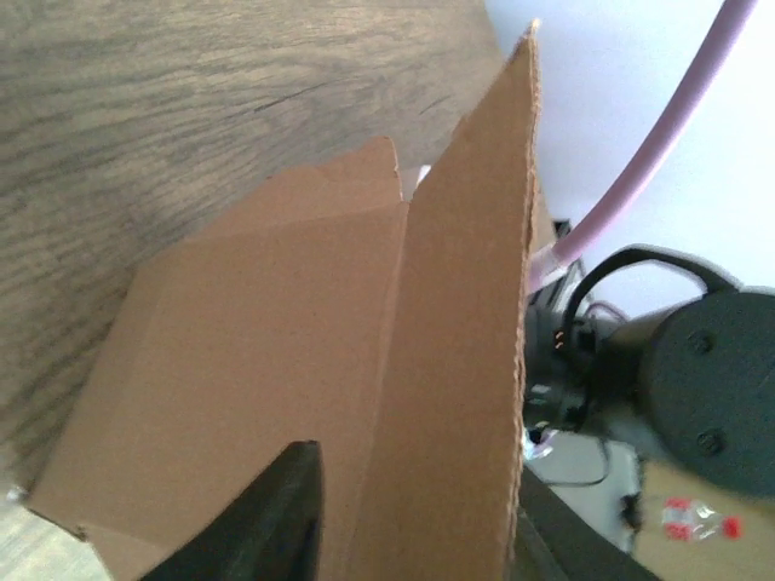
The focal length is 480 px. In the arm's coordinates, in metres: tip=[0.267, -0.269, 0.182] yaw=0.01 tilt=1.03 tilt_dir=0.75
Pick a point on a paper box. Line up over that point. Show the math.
Paper box: pixel (343, 315)
Where the gripper would land: (375, 464)
Error right in the image ≈ 0.014 m (measured parallel to the ground, though from here the point appears left of the landing spot)
Error up in the image ≈ 0.035 m
Image right, in the arm's axes = (cos(yaw), sin(yaw)) = (cos(0.01), sin(0.01)) = (1.000, 0.010)
Image up, in the arm's axes = (-sin(yaw), cos(yaw)) = (-0.010, 1.000)
Move = error right × image right + error up × image up = 0.014 × (1.000, 0.010) + 0.035 × (-0.010, 1.000) = (0.014, 0.035) m
Target = tip + move = (0.267, -0.269) + (0.014, 0.035) = (0.281, -0.234) m
Distance to move = √(0.014² + 0.035²) = 0.038 m
Lined up to begin with (within 0.02 m)? 0.038 ≥ 0.02, so no
